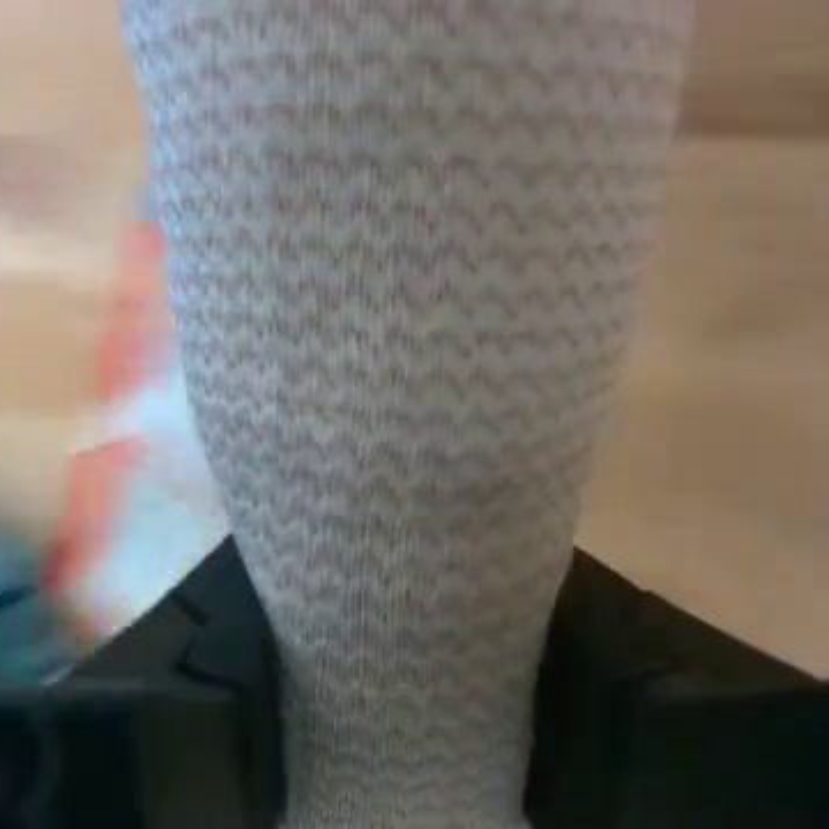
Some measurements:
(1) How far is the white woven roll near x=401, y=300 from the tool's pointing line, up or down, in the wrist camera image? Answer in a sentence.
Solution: In the end effector's frame, the white woven roll near x=401, y=300's up/down displacement from the approach line is 4.4 cm up.
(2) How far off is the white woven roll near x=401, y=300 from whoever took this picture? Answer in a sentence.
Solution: In camera coordinates, the white woven roll near x=401, y=300 has a depth of 5.9 cm.
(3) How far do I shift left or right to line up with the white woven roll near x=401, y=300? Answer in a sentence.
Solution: The left/right gap between the gripper fingers and the white woven roll near x=401, y=300 measures 0.5 cm to the left.
